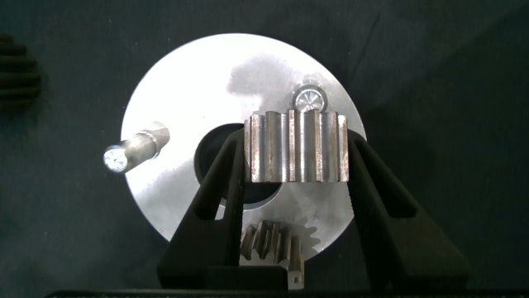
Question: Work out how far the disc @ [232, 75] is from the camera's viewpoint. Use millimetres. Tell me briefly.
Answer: From where the picture was taken, the disc @ [232, 75] is about 134mm away.

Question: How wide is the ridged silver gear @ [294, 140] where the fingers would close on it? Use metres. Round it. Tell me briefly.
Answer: Side to side, the width of the ridged silver gear @ [294, 140] is about 0.03m.

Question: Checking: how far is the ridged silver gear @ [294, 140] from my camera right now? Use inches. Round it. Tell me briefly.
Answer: Looking through the camera, the ridged silver gear @ [294, 140] is about 4in away.

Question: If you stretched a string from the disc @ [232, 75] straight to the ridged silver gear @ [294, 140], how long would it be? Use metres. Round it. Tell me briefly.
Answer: The real-world distance between the disc @ [232, 75] and the ridged silver gear @ [294, 140] is approximately 0.06m.

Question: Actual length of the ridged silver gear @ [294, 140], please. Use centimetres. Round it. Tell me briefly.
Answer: A ruler laid along the ridged silver gear @ [294, 140] would read about 4cm.

